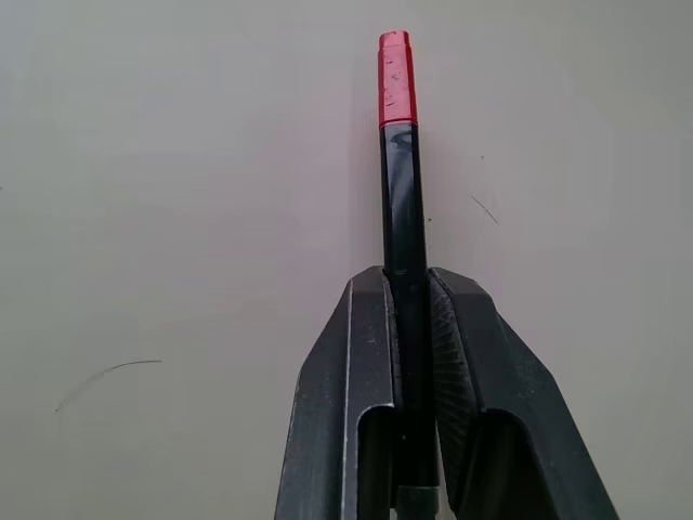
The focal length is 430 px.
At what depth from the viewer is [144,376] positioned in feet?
0.349

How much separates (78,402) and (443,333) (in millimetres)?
91

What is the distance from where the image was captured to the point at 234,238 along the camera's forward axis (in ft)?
0.374

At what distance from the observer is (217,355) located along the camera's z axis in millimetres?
107

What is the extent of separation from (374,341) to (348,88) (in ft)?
0.276

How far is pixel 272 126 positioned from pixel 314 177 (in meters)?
0.020

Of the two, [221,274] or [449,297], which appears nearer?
[449,297]

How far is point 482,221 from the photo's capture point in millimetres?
116

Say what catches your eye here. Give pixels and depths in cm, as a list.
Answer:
- marker (403, 217): 9.6 cm
- cap (397, 79): 10.6 cm

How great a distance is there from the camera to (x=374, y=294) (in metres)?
0.079

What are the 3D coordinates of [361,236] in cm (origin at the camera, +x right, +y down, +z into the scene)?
(0.5, -0.6, 11.4)

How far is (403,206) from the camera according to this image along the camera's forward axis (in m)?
0.096

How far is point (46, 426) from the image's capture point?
10.4 cm

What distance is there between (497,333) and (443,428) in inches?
0.76

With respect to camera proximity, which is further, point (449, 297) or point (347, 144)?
point (347, 144)

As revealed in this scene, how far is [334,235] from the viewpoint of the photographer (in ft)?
0.375

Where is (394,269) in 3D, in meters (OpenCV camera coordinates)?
(0.012, 0.002, 0.092)
